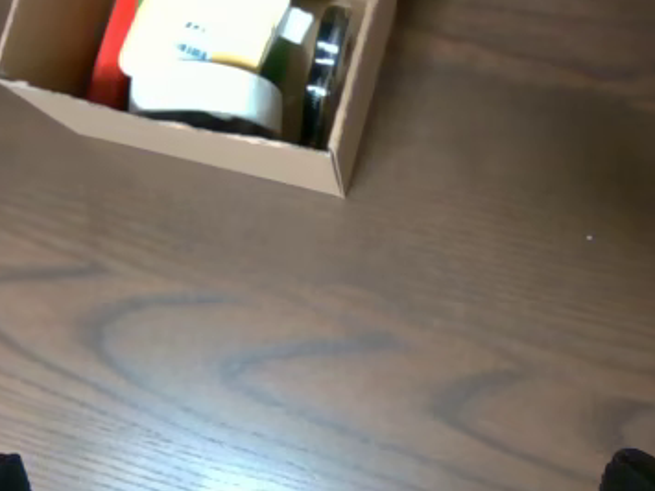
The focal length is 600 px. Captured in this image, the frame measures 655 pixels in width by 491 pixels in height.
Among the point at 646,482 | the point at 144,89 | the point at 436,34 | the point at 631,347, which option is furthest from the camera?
the point at 436,34

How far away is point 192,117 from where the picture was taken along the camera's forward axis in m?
0.32

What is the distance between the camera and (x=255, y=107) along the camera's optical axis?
11.92 inches

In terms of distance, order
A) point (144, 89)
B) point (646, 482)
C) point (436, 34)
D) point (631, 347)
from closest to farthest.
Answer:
point (646, 482) → point (144, 89) → point (631, 347) → point (436, 34)

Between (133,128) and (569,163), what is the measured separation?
269mm

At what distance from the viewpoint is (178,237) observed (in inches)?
15.72

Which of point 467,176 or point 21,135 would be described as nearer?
point 467,176

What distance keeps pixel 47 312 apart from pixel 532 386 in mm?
320

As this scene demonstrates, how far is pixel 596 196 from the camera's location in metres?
0.38

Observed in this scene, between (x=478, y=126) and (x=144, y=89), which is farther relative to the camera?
(x=478, y=126)

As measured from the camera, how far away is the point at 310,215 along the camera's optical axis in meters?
0.39

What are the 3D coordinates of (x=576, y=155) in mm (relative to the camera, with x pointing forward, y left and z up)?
(386, -157, 56)

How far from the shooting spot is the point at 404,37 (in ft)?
1.34

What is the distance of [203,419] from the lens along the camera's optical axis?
0.38 meters

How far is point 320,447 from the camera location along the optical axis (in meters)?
0.37

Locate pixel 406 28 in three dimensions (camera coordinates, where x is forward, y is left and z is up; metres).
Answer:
(0.408, -0.052, 0.144)

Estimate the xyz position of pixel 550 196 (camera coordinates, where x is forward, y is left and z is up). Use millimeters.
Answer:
(383, -140, 30)

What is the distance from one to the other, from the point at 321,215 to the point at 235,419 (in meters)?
0.14

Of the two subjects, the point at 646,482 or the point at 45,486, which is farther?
the point at 45,486

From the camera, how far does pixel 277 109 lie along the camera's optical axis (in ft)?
1.06

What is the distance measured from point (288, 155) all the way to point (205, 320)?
0.13 metres
